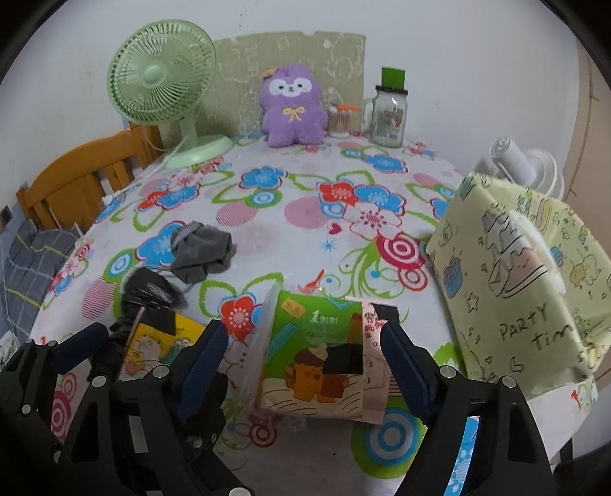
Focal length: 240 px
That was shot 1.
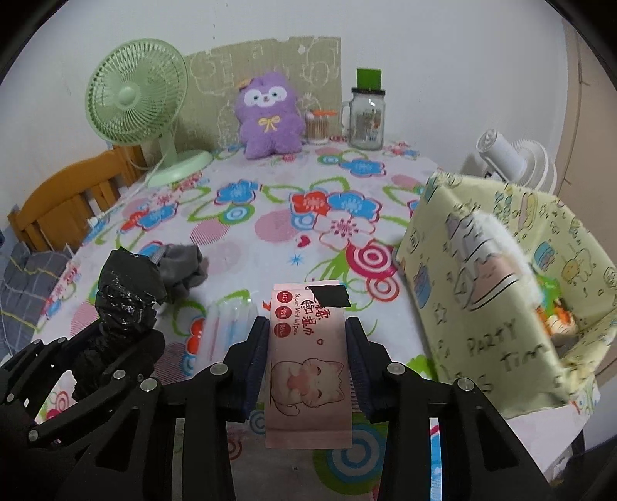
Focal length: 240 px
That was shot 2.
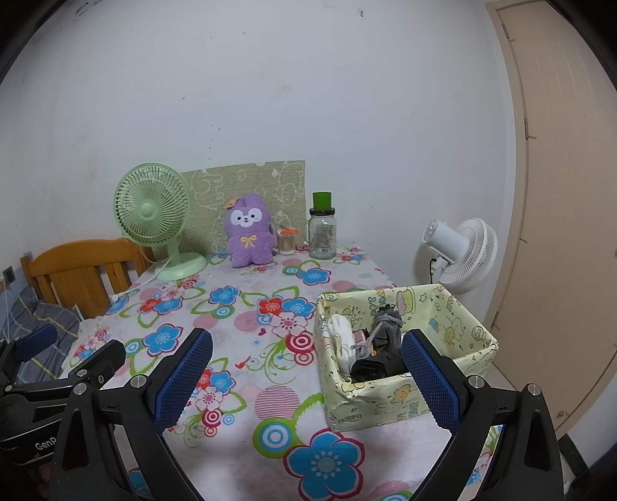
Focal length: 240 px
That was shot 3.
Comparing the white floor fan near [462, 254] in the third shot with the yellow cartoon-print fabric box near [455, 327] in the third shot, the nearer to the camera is the yellow cartoon-print fabric box.
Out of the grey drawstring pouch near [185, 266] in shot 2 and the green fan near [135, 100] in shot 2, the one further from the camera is the green fan.
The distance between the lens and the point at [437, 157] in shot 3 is 29.2 inches.
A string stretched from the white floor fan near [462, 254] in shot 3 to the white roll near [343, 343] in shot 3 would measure 26.8 inches.
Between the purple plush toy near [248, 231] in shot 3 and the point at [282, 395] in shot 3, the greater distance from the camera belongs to the purple plush toy near [248, 231] in shot 3.
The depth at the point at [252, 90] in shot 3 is 22.9 inches.
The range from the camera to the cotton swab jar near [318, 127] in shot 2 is 18.6 inches.
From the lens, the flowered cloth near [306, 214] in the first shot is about 10.6 inches away.
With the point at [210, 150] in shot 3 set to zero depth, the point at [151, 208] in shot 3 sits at -6.9 inches.
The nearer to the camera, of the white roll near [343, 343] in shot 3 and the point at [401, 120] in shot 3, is the white roll near [343, 343] in shot 3.
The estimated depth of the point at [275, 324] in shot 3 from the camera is 16.4 inches.
